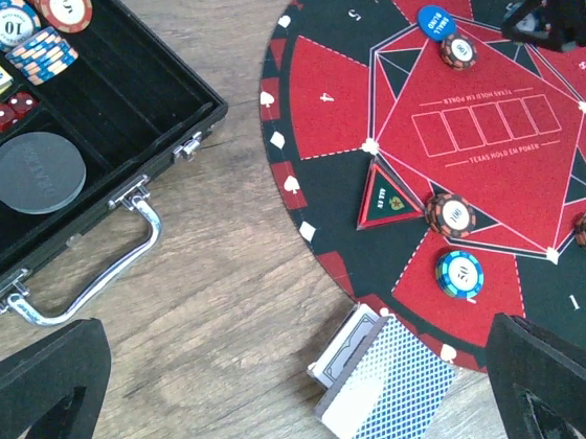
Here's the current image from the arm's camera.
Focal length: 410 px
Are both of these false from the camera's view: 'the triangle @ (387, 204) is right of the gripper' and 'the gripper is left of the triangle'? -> no
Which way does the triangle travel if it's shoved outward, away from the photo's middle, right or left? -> right
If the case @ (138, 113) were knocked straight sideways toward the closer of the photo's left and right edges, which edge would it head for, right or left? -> left
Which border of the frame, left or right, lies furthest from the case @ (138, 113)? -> right
